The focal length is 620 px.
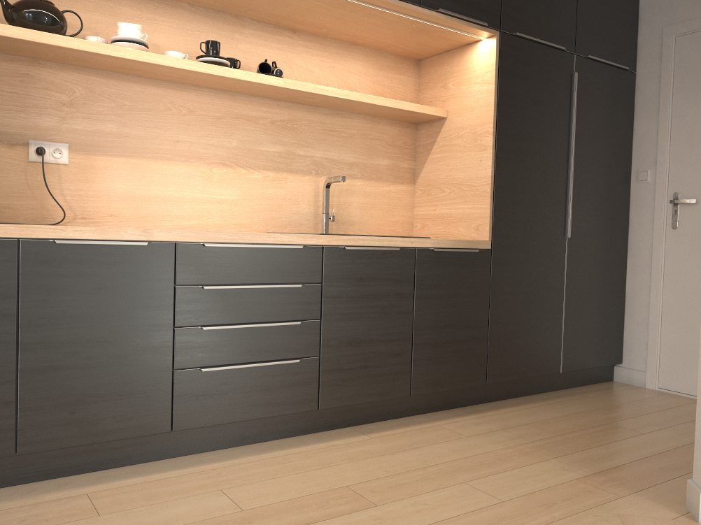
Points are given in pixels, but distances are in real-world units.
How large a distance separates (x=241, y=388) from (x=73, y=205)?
1040 mm

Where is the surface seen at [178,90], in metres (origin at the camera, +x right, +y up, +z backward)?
(-0.78, 0.78, -2.80)

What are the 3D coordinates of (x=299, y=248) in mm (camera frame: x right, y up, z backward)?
(-206, 57, -2516)

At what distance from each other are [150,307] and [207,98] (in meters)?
1.15

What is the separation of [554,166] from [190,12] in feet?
6.63

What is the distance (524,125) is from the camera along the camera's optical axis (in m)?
3.23

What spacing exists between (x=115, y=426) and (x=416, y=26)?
2224mm

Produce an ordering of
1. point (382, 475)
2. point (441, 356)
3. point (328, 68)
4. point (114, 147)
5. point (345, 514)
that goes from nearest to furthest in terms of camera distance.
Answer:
1. point (345, 514)
2. point (382, 475)
3. point (114, 147)
4. point (441, 356)
5. point (328, 68)

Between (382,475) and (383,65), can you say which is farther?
(383,65)

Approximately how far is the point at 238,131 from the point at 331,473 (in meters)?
1.65

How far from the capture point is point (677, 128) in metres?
3.57

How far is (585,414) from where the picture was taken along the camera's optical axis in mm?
3088

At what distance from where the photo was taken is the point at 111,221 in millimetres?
2669

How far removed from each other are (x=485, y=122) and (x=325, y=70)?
34.3 inches

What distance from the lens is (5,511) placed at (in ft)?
6.03

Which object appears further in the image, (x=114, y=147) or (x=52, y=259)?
(x=114, y=147)

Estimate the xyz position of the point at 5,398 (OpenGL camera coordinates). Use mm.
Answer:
(-1082, -425, -1950)

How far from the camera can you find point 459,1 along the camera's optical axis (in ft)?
9.64

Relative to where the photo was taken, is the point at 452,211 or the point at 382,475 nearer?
the point at 382,475

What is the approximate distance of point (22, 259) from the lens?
6.42 ft

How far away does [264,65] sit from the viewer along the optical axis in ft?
9.44

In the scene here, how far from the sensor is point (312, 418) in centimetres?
265

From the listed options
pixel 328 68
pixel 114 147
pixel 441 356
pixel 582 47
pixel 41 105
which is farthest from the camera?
pixel 582 47
